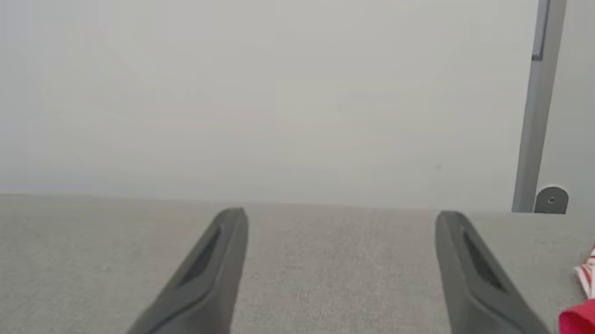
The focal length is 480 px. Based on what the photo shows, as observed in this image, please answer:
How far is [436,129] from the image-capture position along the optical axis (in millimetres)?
585

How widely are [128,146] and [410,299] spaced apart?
1.460ft

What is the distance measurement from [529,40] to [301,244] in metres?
0.360

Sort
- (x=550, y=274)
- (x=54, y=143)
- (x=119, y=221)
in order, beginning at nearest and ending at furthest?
(x=550, y=274), (x=119, y=221), (x=54, y=143)

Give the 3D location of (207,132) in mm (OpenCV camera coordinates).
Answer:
(-114, -44, 616)

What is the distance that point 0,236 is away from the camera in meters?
0.466

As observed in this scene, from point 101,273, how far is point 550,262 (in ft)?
1.151

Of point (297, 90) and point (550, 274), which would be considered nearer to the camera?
point (550, 274)

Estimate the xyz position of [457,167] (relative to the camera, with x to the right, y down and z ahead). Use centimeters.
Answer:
(20.8, 0.1, 60.3)

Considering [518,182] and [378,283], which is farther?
[518,182]

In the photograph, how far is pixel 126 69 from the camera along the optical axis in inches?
23.31

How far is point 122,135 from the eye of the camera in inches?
24.93

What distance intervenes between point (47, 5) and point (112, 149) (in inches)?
7.48

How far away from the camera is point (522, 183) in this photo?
0.612 metres

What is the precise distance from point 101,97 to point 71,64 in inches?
2.07

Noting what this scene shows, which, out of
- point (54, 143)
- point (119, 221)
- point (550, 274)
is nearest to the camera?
point (550, 274)

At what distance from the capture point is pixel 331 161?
0.618m

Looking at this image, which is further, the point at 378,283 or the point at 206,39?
the point at 206,39

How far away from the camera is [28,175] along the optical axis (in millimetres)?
678

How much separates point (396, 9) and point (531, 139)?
0.243 metres

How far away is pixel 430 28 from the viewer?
0.532 meters

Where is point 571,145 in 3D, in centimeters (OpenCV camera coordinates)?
(35.0, -2.7, 58.0)

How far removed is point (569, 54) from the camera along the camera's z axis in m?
0.529
